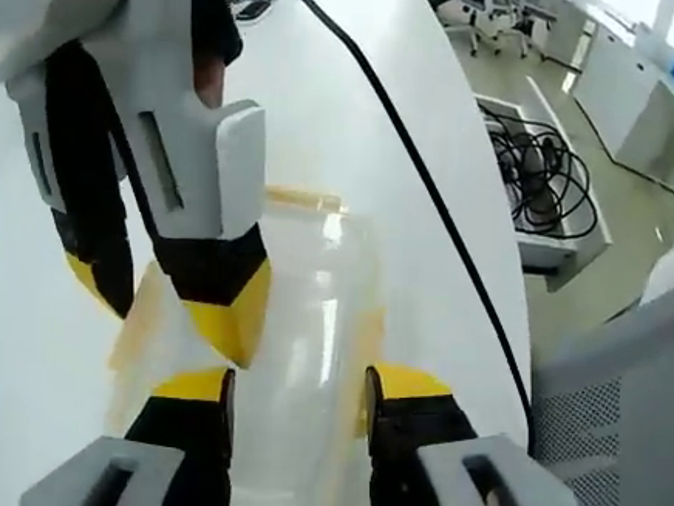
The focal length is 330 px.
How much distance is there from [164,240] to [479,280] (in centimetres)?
22.8

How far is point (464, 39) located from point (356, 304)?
2.69 m

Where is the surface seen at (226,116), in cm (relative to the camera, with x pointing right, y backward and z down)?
(-2.3, -6.2, -2.8)

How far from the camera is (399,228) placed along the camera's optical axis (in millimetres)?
265

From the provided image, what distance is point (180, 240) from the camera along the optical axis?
0.252ft

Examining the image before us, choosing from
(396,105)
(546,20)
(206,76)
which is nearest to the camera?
(206,76)

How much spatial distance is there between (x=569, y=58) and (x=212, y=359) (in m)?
3.79

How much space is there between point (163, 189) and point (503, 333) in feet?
0.79

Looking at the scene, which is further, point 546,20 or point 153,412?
point 546,20

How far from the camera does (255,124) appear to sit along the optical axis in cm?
6.9

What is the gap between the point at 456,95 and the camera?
0.38 m

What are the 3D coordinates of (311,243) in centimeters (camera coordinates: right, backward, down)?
(-2.0, -25.4, -0.7)

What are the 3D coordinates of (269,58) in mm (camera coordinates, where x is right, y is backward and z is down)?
(-94, -400, -274)

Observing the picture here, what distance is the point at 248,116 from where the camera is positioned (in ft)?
0.22

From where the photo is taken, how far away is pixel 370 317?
0.742 feet

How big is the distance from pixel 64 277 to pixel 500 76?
2641mm

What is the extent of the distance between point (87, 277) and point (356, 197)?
0.22 metres

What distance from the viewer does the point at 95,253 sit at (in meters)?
0.10

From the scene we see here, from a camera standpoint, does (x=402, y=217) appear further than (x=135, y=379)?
Yes

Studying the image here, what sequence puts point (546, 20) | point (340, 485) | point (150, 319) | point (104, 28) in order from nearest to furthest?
point (104, 28) < point (340, 485) < point (150, 319) < point (546, 20)

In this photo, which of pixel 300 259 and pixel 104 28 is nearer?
pixel 104 28

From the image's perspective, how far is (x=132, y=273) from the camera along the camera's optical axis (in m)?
0.12

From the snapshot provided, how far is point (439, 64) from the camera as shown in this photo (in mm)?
423
